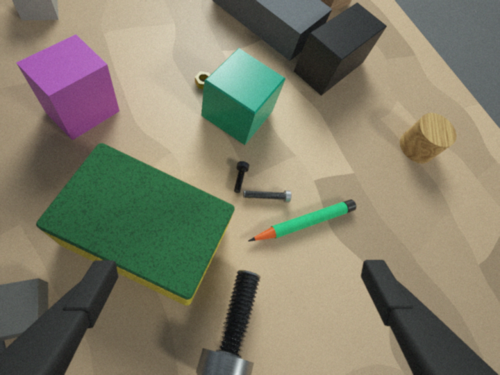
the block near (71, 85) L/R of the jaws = left
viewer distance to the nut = 287 mm
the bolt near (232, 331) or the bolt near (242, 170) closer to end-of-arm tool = the bolt near (232, 331)
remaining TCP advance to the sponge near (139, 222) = 57 mm
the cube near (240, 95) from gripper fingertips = 140 mm
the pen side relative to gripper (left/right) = right
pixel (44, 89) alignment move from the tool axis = left by 117 mm; up by 54 mm
